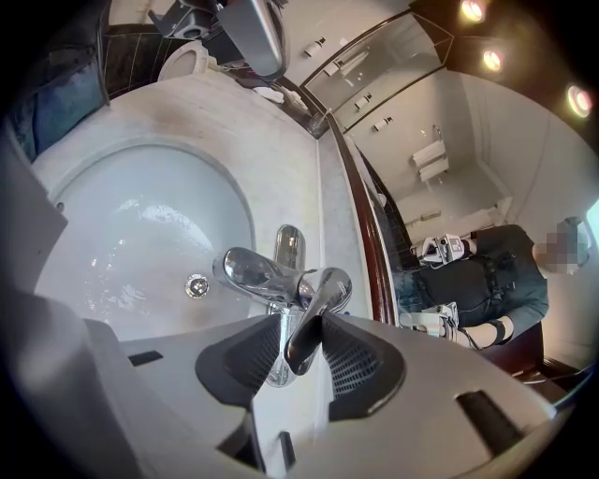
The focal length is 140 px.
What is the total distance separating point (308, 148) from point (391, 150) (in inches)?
44.38

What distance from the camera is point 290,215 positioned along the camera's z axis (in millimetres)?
301

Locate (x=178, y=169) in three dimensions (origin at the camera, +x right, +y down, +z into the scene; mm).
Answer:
(-235, -138, 205)

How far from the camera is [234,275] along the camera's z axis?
3.68 inches

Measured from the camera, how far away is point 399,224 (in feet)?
4.997

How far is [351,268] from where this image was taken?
0.251 meters

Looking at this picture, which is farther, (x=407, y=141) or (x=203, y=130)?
(x=407, y=141)

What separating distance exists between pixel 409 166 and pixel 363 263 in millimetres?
1613

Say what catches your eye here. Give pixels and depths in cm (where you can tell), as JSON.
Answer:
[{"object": "basin", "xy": [132, 225]}, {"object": "drain", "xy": [197, 285]}, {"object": "faucet", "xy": [251, 272], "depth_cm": 10.5}]

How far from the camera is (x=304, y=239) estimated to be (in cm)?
29.7

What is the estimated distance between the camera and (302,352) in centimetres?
8.9

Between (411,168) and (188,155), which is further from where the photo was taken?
(411,168)

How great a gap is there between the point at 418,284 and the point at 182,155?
929 millimetres

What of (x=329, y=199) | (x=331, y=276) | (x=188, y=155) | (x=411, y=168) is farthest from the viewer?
(x=411, y=168)

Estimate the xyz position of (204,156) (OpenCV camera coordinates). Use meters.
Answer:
(-0.184, -0.162, 0.216)

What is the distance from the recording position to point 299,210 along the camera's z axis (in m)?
0.329

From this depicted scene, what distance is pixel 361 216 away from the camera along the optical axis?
10.77 inches

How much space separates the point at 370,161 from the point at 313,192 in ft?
4.203
